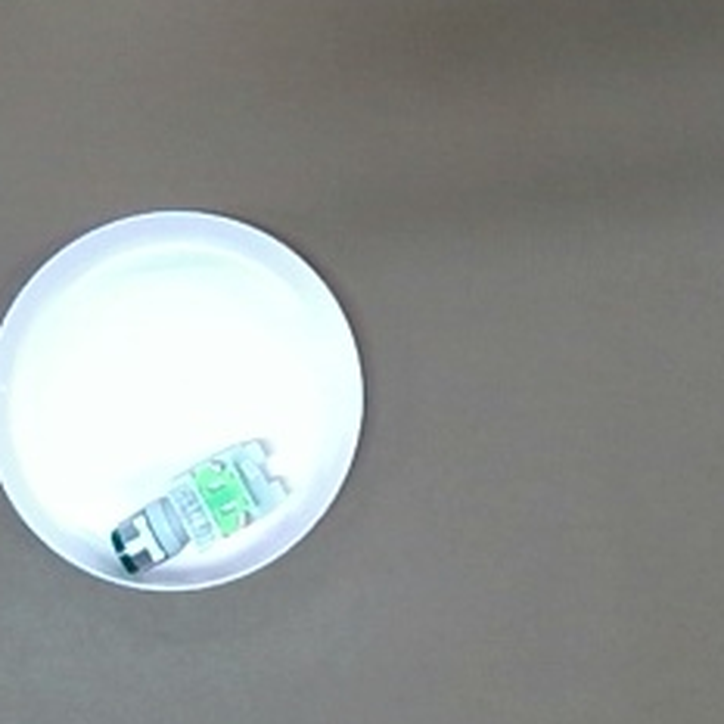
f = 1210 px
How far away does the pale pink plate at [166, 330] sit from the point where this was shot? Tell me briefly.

That's 0.606 metres.

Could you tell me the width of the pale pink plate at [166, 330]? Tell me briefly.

Something like 0.187 metres.

